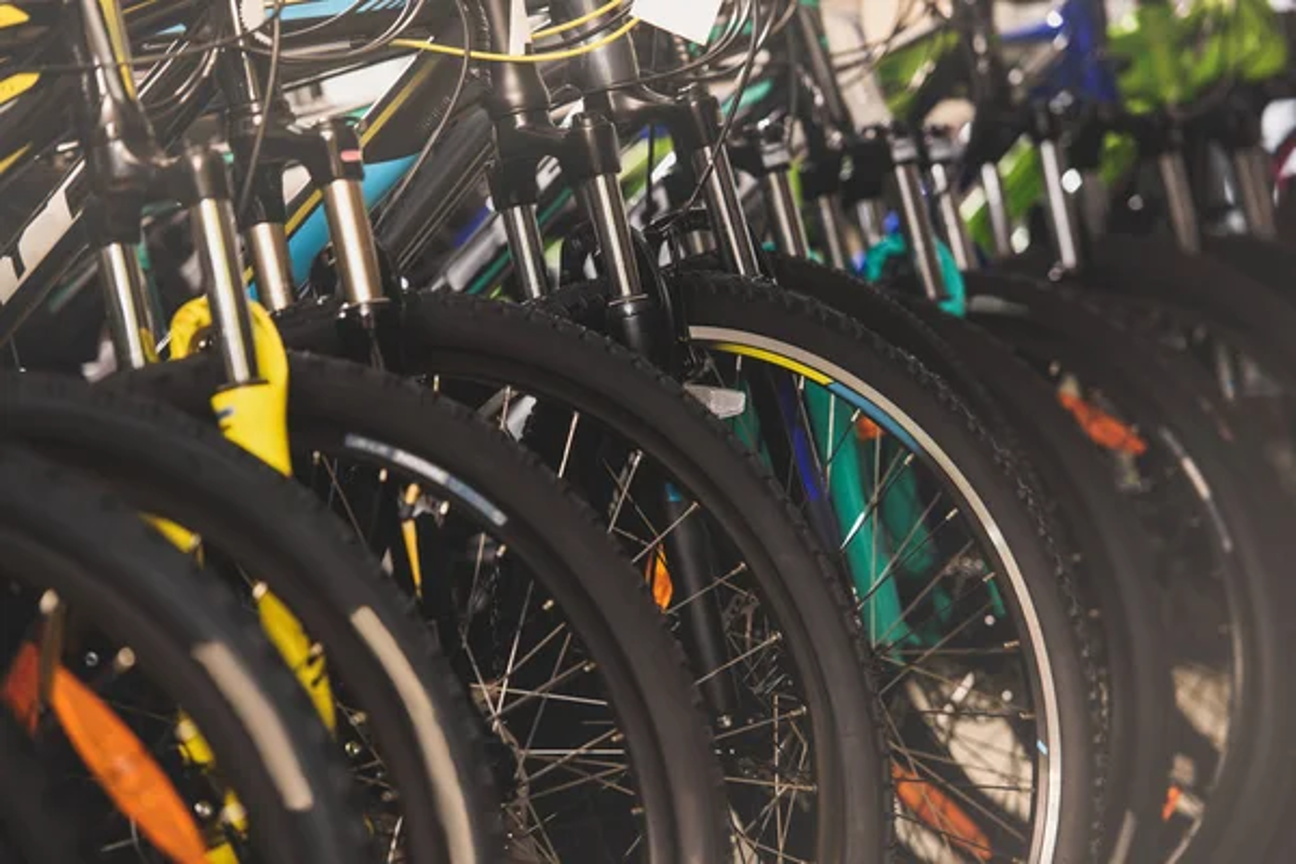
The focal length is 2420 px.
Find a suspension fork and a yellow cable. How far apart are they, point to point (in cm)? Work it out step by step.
Suspension fork: at (331, 186), depth ≈ 152.6 cm
Yellow cable: at (521, 57), depth ≈ 164.8 cm
Gap across the image ≈ 15.1 cm
Depth gap = 164.8 − 152.6 = 12.2 cm
Straight-line distance = √(gap across the image² + depth gap²) = √(15.1² + 12.2²) = 19.4 cm
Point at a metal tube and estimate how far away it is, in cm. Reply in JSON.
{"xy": [225, 288], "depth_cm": 141.2}
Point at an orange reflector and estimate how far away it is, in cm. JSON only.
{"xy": [1102, 426], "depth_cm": 236.2}
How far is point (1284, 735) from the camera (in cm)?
200.3
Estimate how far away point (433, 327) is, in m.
1.55
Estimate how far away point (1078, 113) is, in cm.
240.1
